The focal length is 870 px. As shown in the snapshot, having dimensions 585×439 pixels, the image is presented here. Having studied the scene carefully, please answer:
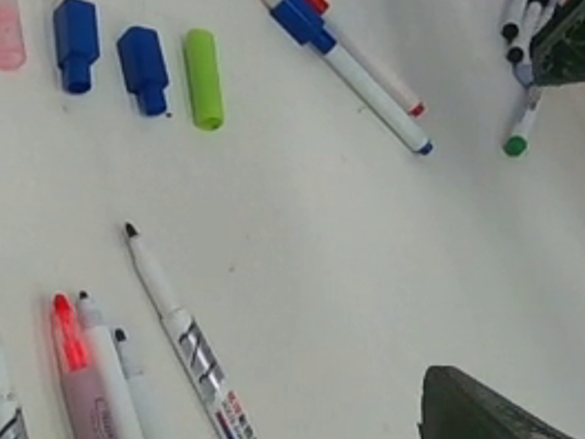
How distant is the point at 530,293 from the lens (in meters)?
0.45

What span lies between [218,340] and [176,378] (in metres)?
0.03

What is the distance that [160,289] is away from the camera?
0.29 meters

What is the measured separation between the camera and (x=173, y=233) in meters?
0.31

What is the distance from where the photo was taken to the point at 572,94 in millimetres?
601

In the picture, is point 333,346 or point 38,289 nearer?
point 38,289

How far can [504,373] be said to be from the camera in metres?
0.41

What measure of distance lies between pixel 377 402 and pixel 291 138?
0.12 m

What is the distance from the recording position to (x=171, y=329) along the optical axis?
0.29 metres

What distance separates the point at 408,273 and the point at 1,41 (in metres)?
0.20

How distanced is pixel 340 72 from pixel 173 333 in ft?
0.61

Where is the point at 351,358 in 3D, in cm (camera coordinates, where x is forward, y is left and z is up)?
(34.4, -2.3, -5.5)

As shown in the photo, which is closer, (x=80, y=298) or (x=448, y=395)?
(x=448, y=395)

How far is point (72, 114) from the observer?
11.92 inches

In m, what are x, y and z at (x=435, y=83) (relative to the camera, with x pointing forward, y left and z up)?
(0.483, -0.076, 0.073)

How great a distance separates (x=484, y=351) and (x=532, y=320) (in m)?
0.05

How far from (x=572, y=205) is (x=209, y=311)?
0.30m

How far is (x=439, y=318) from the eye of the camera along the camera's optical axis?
39.4cm

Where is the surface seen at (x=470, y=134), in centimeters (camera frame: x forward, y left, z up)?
(48.6, -9.6, 4.6)

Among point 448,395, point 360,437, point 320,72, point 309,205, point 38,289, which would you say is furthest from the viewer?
point 320,72

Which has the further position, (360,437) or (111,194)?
(360,437)

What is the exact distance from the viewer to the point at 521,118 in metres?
0.52

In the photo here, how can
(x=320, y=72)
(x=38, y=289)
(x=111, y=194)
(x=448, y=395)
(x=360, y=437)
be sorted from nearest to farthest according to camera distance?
(x=448, y=395), (x=38, y=289), (x=111, y=194), (x=360, y=437), (x=320, y=72)
